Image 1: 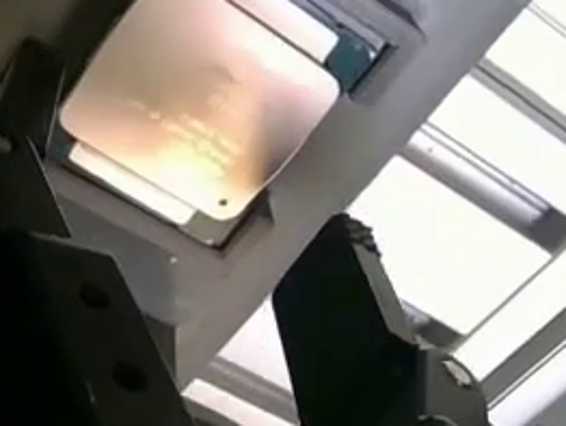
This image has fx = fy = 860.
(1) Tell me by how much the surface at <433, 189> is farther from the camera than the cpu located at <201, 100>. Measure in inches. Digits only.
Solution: 1.8
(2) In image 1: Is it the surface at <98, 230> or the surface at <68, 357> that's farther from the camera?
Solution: surface at <98, 230>
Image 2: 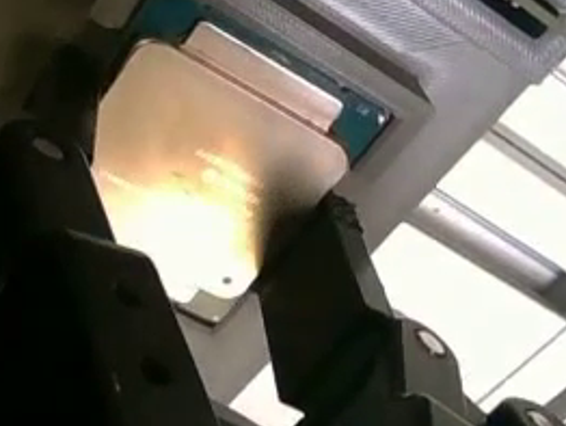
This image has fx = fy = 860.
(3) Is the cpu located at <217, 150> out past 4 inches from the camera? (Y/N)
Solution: Y
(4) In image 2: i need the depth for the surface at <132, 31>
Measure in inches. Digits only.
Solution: 5.2
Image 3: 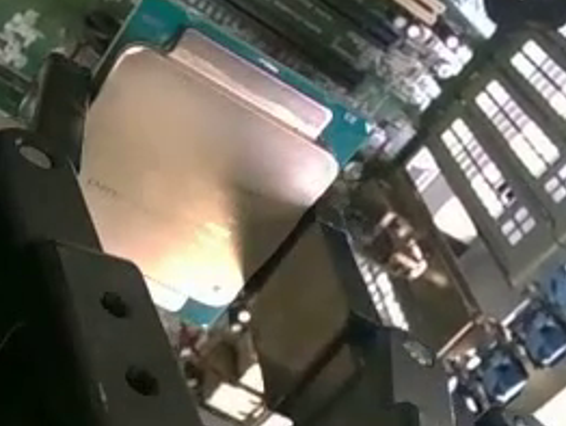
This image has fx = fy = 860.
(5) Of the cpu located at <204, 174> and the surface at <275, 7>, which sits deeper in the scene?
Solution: surface at <275, 7>
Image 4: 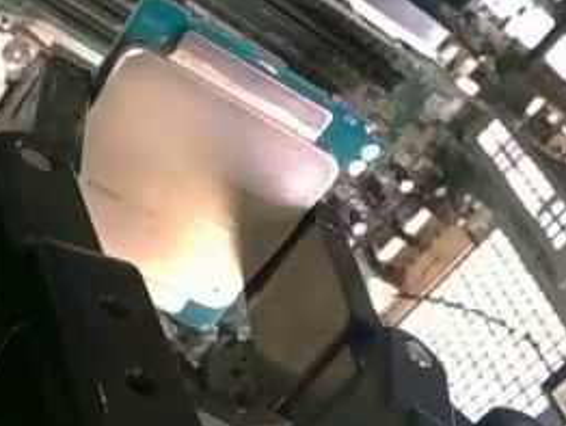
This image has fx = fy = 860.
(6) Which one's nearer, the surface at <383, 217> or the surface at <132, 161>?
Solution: surface at <132, 161>
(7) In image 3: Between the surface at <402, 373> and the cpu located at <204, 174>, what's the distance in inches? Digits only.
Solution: 1.9
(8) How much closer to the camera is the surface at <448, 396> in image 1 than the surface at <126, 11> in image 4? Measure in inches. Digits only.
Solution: 8.3
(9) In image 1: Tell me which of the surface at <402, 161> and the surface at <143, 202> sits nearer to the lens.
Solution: surface at <143, 202>
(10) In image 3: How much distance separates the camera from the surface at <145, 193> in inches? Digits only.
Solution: 5.7
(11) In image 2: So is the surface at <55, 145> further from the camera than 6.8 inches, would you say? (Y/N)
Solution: N
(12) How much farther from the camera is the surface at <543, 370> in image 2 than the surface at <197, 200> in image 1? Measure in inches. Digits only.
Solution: 1.6
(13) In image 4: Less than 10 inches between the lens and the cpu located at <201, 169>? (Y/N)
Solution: Y
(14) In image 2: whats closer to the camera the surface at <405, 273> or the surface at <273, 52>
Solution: surface at <273, 52>
